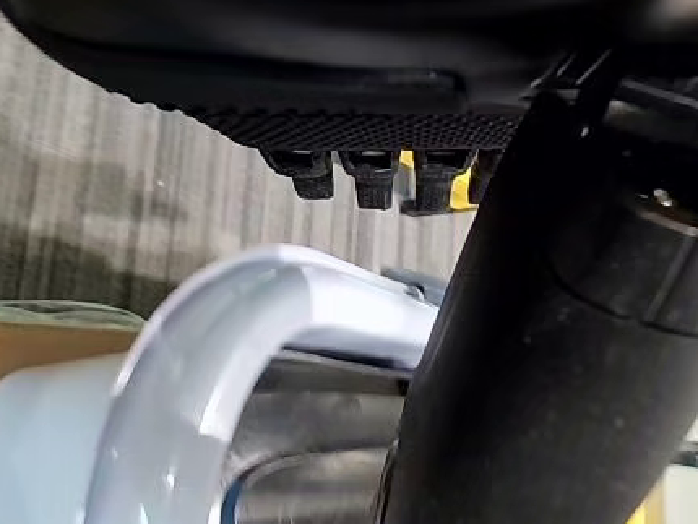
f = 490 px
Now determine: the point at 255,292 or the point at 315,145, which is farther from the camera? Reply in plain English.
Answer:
The point at 255,292, by depth.
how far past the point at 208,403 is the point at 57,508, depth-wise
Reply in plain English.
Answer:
It's 0.067 meters deeper.
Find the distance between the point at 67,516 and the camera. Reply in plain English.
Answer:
Around 0.187 meters.
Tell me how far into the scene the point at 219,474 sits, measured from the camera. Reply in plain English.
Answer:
Approximately 0.127 meters.
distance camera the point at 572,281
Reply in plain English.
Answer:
Somewhere near 0.049 meters.
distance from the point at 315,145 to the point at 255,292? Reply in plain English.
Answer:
Just about 0.063 meters.
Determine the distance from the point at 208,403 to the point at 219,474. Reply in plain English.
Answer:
I get 0.017 meters.
